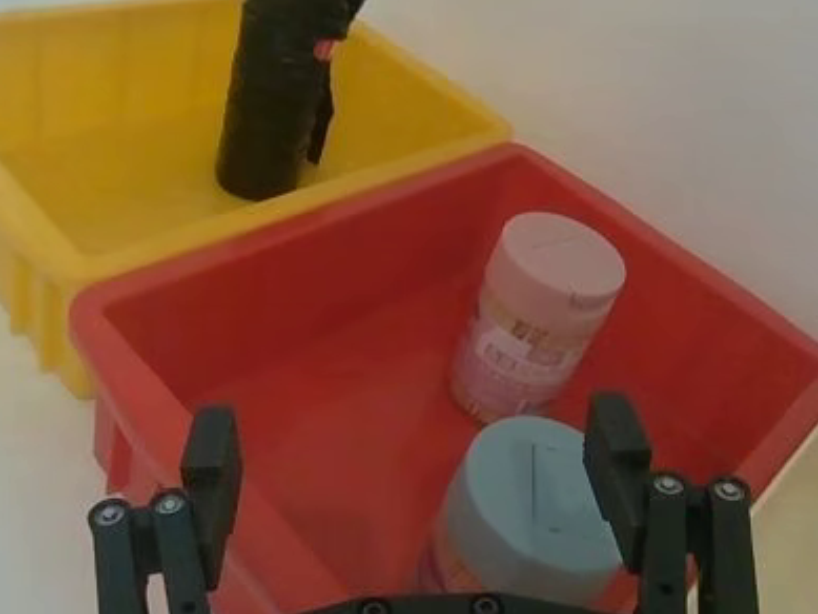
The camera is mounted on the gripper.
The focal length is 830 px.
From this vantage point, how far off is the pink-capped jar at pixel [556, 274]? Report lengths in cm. 30.0 cm
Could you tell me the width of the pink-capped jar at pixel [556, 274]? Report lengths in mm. 45 mm
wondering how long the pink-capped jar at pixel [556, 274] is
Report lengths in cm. 8.8 cm
